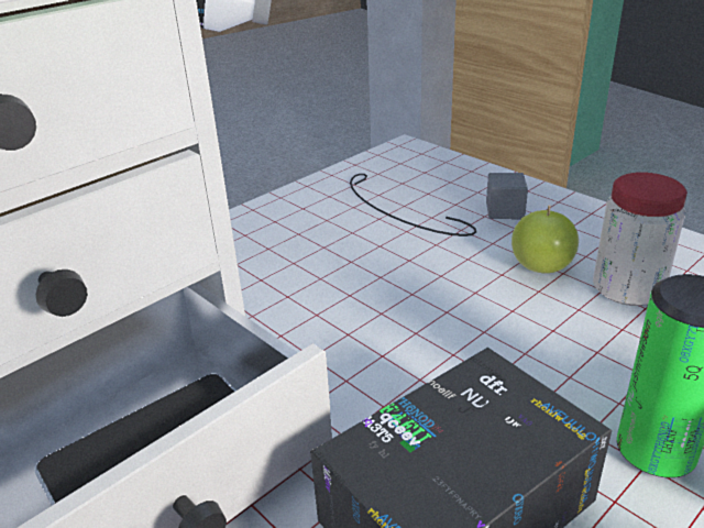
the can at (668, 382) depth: 16.4in
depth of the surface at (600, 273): 24.6in
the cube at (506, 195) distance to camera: 29.4in
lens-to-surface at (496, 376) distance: 17.8in
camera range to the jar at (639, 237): 22.7in
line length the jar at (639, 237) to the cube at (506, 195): 7.6in
